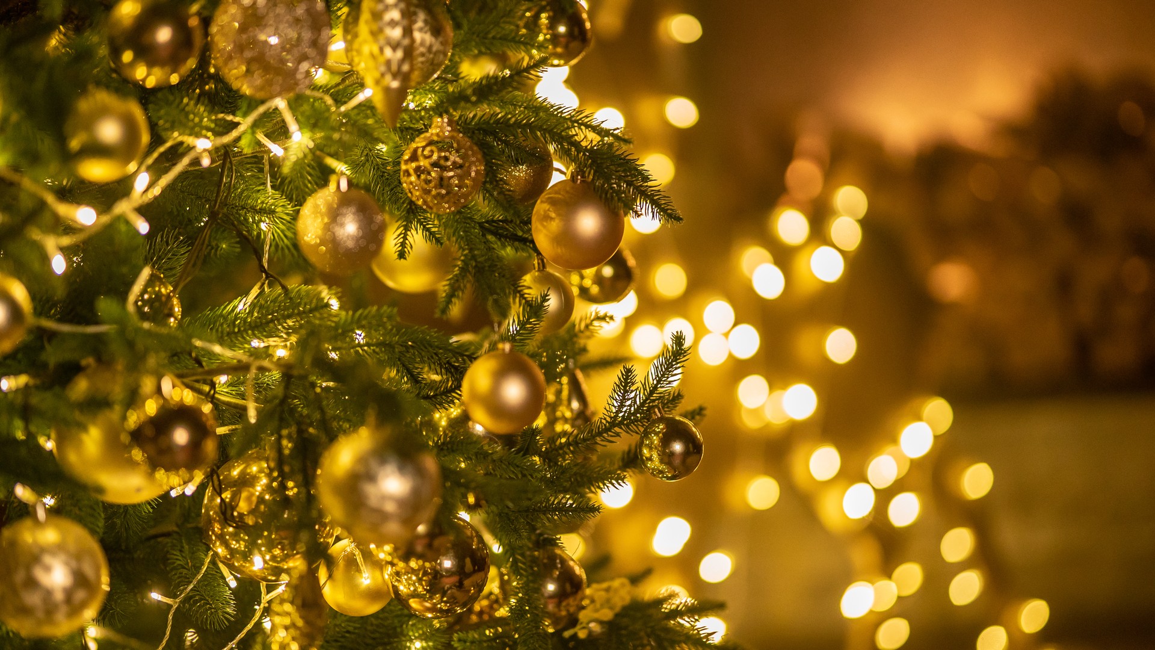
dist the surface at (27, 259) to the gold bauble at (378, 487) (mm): 278
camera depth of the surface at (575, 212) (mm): 973
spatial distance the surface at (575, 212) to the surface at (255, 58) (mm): 278
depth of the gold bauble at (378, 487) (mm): 736
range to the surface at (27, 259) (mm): 788
